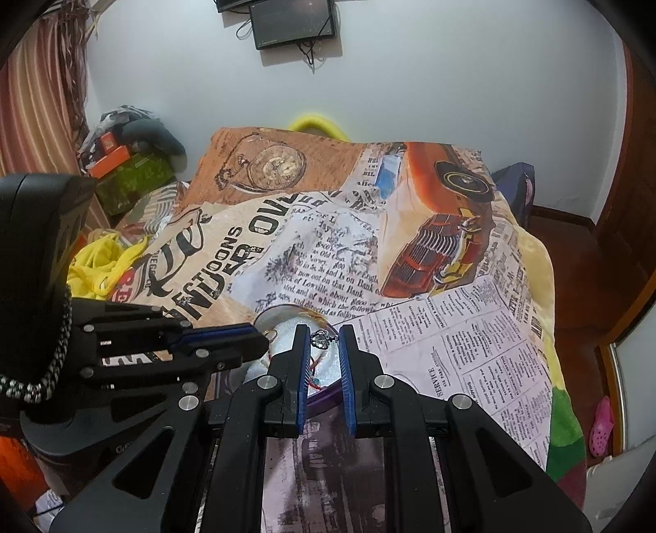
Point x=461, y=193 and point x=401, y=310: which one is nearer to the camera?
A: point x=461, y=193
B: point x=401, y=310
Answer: B: point x=401, y=310
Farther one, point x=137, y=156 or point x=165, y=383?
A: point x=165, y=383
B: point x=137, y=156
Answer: B: point x=137, y=156
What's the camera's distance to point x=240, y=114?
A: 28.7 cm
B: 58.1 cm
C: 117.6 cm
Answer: C: 117.6 cm
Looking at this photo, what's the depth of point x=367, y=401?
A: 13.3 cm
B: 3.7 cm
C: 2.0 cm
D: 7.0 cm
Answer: D: 7.0 cm
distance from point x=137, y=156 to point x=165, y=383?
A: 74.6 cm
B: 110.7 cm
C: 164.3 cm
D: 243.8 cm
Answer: C: 164.3 cm
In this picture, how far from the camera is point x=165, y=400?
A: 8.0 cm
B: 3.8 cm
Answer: A: 8.0 cm
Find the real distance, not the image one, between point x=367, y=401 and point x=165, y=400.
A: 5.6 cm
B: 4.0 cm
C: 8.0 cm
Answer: C: 8.0 cm
